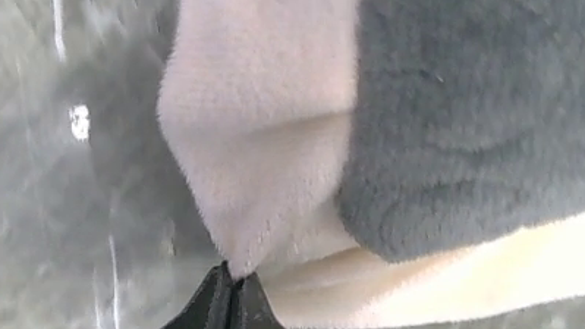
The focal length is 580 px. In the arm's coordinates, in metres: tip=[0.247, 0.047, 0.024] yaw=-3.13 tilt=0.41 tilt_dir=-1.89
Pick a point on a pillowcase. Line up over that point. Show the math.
Pillowcase: at (525, 47)
Going straight down, the gripper lands at: (230, 246)
Gap right in the image ≈ 0.069 m
Gap up in the image ≈ 0.057 m
Image right, in the arm's axes = (cos(yaw), sin(yaw)) = (cos(-3.13), sin(-3.13)) = (-1.000, -0.012)
Image up, in the arm's axes = (-sin(yaw), cos(yaw)) = (0.012, -1.000)
Move = gap right × image right + gap up × image up = 0.069 × (-1.000, -0.012) + 0.057 × (0.012, -1.000) = (-0.068, -0.058) m
New position = tip + move = (0.247, 0.047) + (-0.068, -0.058) = (0.179, -0.011) m
Length of the move = √((-0.068)² + (-0.058)²) = 0.089 m
Lined up before moving (within 0.02 m)? 0.089 ≥ 0.02, so no
